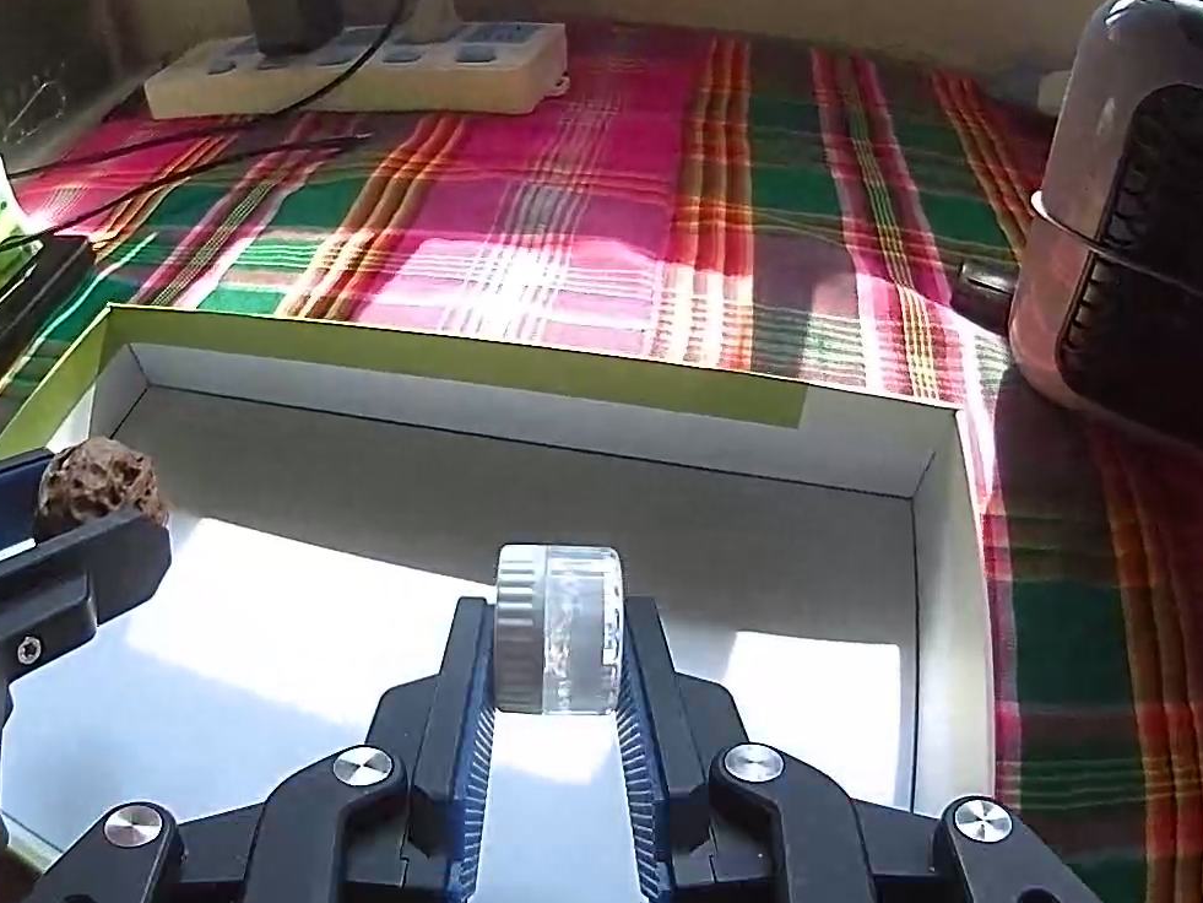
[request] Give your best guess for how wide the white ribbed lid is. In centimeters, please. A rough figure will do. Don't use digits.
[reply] two centimetres
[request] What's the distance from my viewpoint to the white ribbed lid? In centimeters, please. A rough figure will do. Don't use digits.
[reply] ten centimetres
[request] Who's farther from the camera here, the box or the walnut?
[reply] the box
